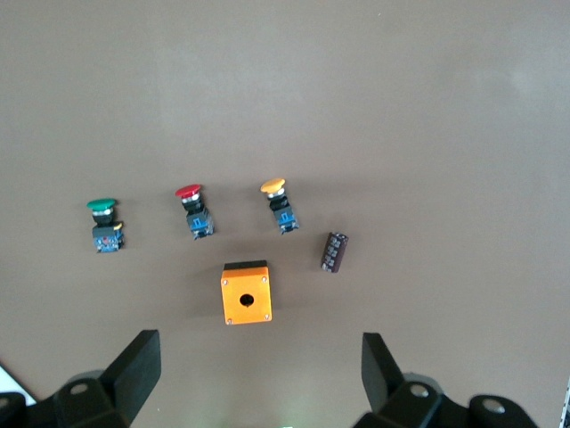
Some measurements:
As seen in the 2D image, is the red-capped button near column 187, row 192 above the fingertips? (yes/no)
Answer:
yes
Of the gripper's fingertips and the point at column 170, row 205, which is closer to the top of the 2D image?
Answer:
the point at column 170, row 205
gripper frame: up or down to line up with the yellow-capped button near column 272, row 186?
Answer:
up
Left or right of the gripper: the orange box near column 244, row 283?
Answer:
left
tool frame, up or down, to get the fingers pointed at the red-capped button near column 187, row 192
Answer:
up
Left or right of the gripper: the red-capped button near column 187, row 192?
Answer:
left
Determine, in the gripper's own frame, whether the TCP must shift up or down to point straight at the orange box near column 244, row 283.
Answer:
down
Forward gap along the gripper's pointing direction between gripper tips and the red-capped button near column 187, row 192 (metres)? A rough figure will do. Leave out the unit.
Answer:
0.35
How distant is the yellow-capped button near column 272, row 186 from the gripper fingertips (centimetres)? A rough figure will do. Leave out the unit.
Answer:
37
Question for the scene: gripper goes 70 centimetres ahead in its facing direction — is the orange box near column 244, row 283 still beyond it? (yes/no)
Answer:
no
